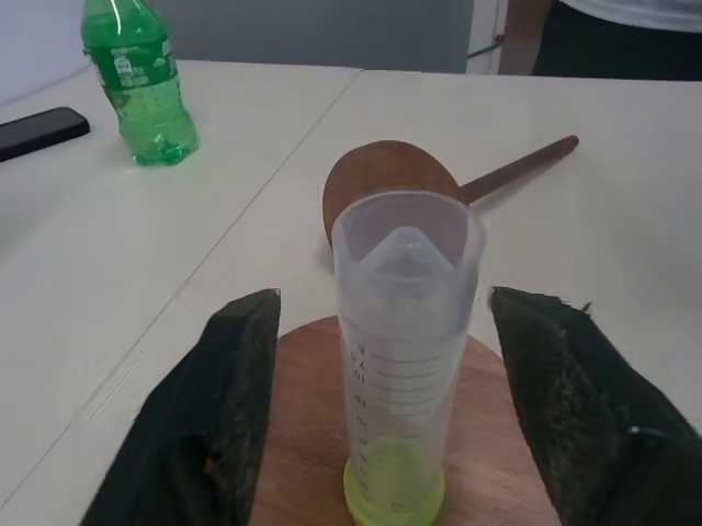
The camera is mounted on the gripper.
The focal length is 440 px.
### Compare the depth of the tube at (406, 352) and the point at (327, 505); which is closer to the camera? Tell me briefly.
The tube at (406, 352) sits closer.

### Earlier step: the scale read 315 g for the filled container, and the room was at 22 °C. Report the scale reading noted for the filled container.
The scale read 315 g for the filled container.

### Compute the depth of the point at (313, 116) in camera coordinates. No need to be exact. Tell me briefly.
0.43 metres.

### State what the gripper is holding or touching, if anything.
The gripper doesn't appear to be holding anything; its open fingers are on either side of a clear graduated container.

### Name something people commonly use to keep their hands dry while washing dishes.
Rubber gloves

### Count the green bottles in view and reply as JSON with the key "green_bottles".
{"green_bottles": 1}

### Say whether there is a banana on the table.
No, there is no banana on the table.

